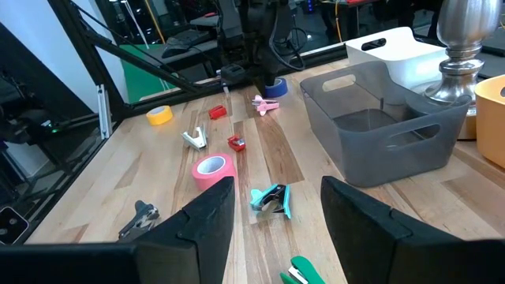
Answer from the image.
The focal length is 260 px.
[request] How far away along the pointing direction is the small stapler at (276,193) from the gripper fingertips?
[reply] About 0.169 meters.
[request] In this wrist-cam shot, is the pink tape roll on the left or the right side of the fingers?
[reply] Left.
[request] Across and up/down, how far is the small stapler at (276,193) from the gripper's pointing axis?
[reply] 0.011 meters right and 0.109 meters down.
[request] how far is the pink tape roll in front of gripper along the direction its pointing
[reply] About 0.250 meters.
